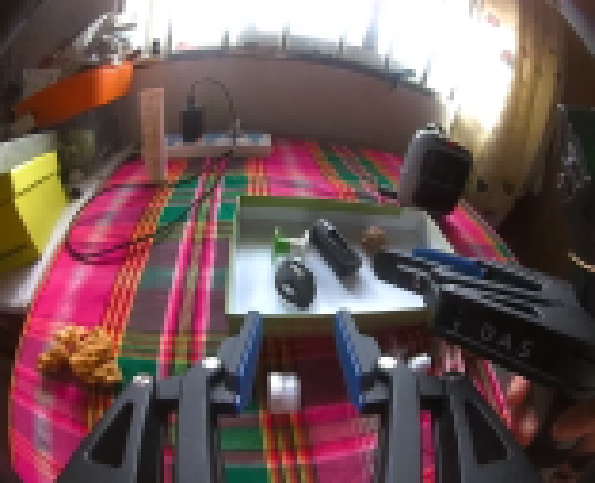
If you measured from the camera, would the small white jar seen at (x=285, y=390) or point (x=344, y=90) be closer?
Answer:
The small white jar seen at (x=285, y=390)
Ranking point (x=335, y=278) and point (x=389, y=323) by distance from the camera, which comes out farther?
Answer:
Point (x=335, y=278)
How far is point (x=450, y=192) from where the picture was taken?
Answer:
31.4 centimetres
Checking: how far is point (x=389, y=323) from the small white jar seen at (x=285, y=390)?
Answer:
10.1 centimetres
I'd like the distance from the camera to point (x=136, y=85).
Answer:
37.5 centimetres
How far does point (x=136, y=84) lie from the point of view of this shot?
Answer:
37.3 centimetres
